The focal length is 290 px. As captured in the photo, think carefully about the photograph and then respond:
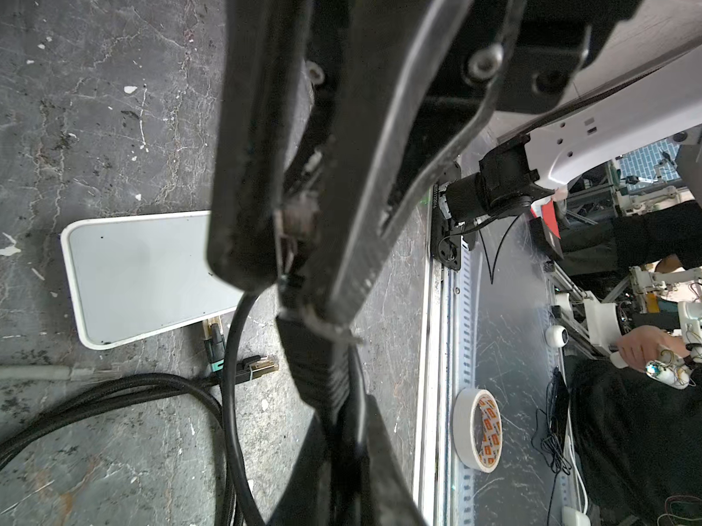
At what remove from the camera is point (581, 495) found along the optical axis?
25.50 inches

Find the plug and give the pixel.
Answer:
[297, 228]

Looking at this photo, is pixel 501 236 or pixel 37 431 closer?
pixel 37 431

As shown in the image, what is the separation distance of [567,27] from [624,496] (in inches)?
36.74

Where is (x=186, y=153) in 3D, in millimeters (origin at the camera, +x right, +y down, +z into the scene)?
(-131, -82, 229)

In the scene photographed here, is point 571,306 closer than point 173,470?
No

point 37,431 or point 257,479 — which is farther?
point 257,479

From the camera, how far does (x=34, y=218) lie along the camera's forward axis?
0.544ft

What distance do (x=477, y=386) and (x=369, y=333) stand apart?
0.770 ft

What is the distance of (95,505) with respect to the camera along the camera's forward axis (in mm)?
166

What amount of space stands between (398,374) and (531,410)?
0.385 meters

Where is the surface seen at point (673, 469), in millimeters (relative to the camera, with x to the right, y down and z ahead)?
(632, 378, 605)

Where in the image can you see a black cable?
(314, 364)

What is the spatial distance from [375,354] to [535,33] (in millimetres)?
297

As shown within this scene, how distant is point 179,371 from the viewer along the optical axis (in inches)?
7.99

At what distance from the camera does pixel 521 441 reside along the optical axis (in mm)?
518

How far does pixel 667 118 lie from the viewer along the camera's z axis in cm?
26.4

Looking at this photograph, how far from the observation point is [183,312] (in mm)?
189

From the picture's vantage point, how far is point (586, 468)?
2.241ft
